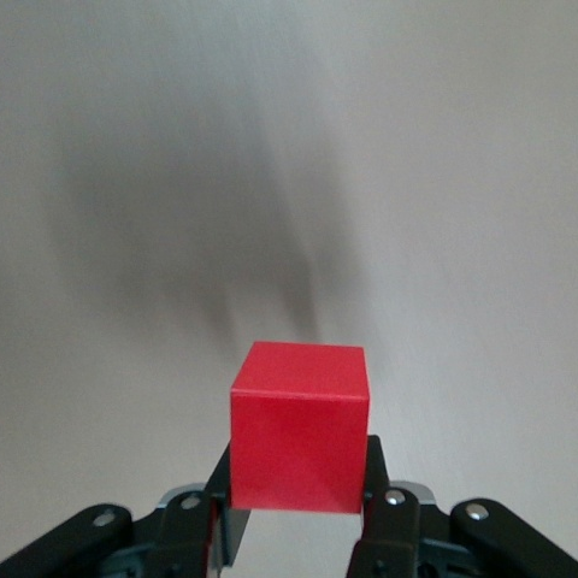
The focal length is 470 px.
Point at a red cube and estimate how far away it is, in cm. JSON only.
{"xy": [299, 394], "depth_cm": 11.9}
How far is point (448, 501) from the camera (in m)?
0.24
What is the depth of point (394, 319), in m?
0.23
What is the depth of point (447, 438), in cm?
23.9
